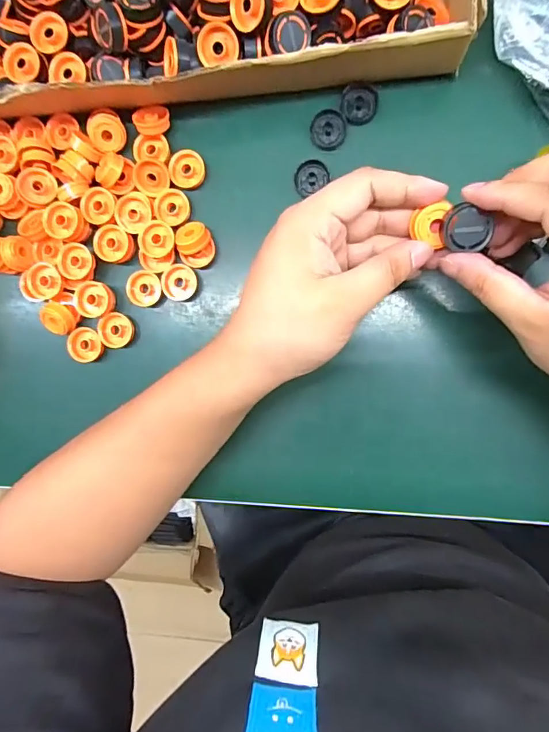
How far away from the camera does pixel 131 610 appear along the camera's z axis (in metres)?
1.025

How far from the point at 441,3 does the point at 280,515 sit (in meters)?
0.445

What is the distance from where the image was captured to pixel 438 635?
0.281m

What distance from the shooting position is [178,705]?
0.776ft

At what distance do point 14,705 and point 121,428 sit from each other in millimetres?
141

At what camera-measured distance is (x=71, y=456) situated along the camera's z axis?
282 millimetres

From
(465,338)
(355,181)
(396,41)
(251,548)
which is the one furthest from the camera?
(251,548)

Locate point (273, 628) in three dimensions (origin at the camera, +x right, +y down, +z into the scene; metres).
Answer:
(-0.001, 0.168, 0.291)

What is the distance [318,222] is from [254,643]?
0.823ft

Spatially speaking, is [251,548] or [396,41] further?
[251,548]

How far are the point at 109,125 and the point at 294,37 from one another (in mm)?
140

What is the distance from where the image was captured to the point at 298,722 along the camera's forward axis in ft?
0.765

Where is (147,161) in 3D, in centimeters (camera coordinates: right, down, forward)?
(-9.0, -14.5, 32.2)

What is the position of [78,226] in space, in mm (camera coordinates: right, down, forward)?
(-141, -101, 328)

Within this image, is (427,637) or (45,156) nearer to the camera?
(427,637)

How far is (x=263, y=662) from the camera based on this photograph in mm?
271

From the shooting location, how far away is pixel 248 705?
0.793 feet

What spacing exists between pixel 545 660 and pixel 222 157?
38.0 cm

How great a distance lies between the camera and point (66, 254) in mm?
331

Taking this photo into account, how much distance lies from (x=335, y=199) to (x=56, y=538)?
266 millimetres

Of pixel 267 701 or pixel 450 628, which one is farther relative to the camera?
pixel 450 628

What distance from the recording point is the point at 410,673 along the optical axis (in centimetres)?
25.9

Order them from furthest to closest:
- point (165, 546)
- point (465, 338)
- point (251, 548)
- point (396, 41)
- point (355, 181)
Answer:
point (165, 546) > point (251, 548) > point (465, 338) > point (396, 41) > point (355, 181)
